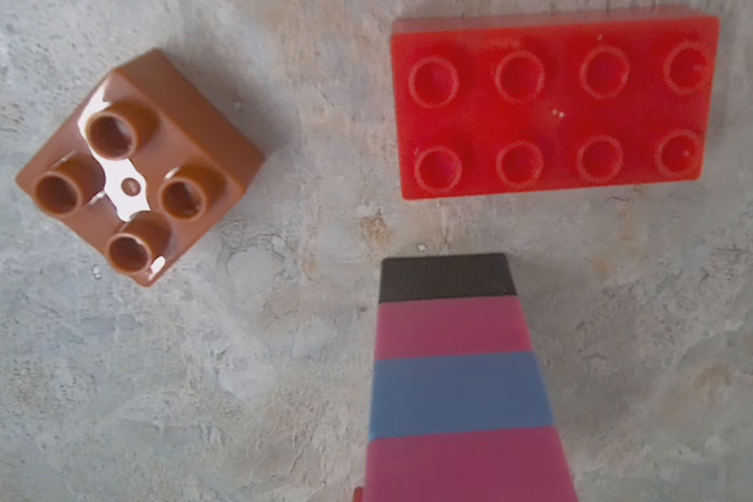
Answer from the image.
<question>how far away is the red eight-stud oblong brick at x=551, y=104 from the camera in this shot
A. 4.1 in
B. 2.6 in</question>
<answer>A.</answer>
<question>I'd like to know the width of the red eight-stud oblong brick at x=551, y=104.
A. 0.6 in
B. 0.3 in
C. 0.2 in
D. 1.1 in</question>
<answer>D.</answer>
